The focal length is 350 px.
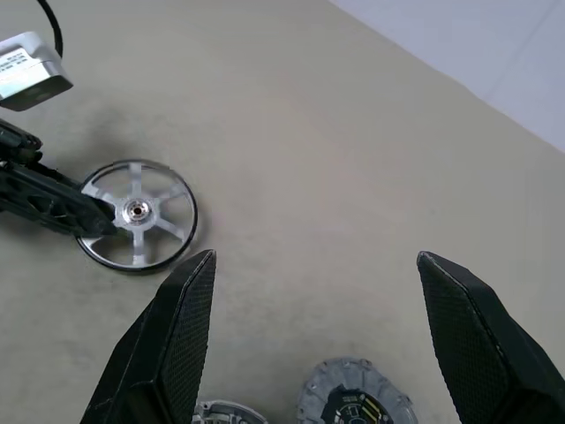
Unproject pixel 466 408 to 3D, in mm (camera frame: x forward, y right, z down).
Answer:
(75, 41, 43)

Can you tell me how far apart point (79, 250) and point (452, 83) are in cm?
55.1

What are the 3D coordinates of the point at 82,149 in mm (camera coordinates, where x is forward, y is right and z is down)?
(268, -151, -48)

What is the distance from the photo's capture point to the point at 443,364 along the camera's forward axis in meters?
0.086

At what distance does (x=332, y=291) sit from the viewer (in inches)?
10.35

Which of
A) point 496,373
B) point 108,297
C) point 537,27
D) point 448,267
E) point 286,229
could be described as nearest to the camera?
point 496,373

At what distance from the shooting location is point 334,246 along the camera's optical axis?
298 mm

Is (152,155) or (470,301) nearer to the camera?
(470,301)

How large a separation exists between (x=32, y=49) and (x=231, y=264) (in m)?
0.177

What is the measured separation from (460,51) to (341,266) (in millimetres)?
398

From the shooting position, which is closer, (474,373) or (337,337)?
(474,373)

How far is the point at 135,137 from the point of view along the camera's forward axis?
29.7 cm

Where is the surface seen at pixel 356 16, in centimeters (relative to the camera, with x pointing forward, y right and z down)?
(54.9, 12.5, -31.1)

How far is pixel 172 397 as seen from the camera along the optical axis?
6.6cm

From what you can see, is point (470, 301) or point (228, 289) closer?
point (470, 301)

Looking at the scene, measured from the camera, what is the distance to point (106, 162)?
0.880ft

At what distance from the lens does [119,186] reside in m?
0.252

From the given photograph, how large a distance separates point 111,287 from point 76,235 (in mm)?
42

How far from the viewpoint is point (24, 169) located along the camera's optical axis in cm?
19.4

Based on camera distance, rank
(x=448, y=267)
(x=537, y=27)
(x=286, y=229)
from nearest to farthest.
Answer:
(x=448, y=267)
(x=286, y=229)
(x=537, y=27)

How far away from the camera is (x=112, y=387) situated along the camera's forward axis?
6.1 cm

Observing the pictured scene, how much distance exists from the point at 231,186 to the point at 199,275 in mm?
220
